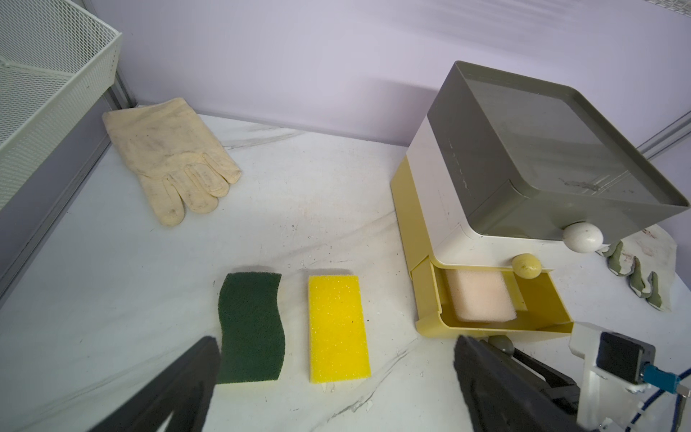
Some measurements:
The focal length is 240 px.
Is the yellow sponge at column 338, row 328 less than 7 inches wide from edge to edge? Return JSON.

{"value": true}

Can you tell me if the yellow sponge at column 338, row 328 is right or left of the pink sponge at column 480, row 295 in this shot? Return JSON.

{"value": "left"}

